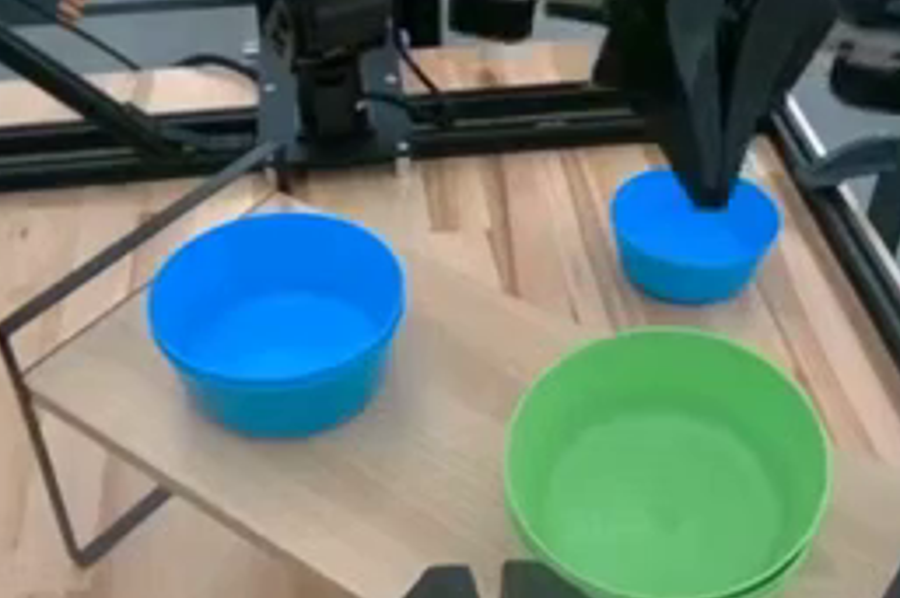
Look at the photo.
### Say someone nudges the blue bowl seen at x=278, y=292 straight away from the middle of the picture. Would it slide left or right?
left

### Where should a highlight box go to cover the green bowl seen at x=667, y=442, right or left?
right

### After turning this image 90 degrees to the left, is the green bowl seen at x=667, y=442 in the top or bottom half?
top

### Should a planner that only sees the left half of the picture be able to grasp the blue bowl seen at x=278, y=292?
yes

